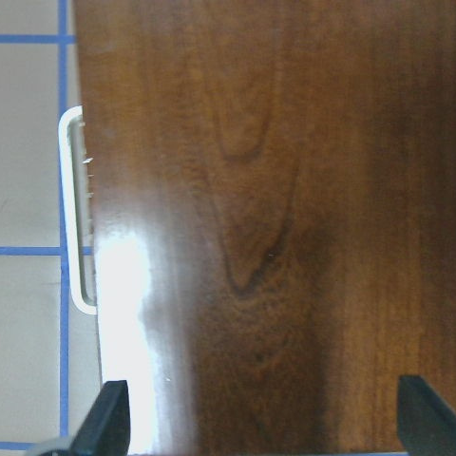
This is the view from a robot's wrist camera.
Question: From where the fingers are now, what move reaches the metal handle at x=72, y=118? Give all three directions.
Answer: Left: 15 centimeters, up: 13 centimeters and forward: 23 centimeters

